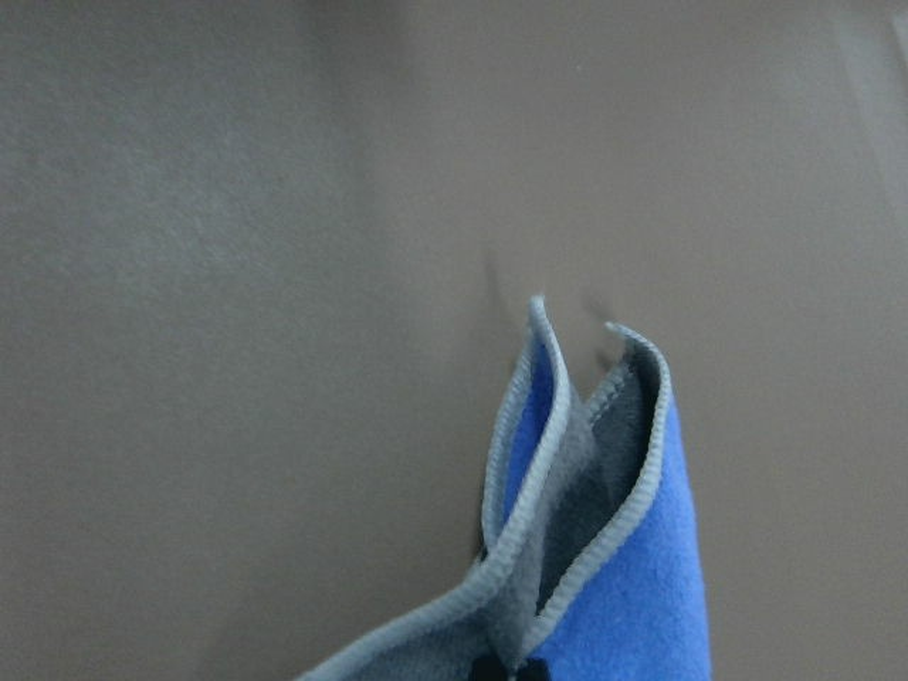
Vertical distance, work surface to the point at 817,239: 0.000 m
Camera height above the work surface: 0.197 m
